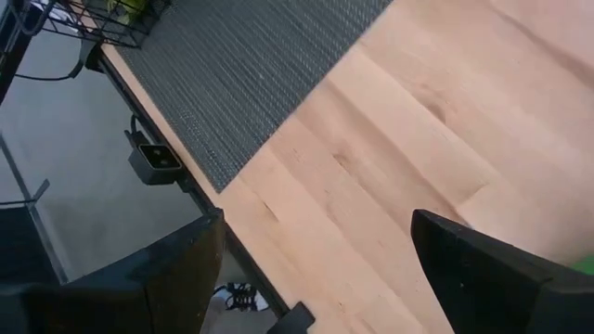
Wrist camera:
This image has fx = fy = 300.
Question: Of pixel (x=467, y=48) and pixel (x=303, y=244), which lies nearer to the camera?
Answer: pixel (x=467, y=48)

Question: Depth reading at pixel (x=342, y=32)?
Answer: 30.2cm

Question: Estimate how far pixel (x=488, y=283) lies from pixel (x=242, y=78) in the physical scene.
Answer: 32.9cm

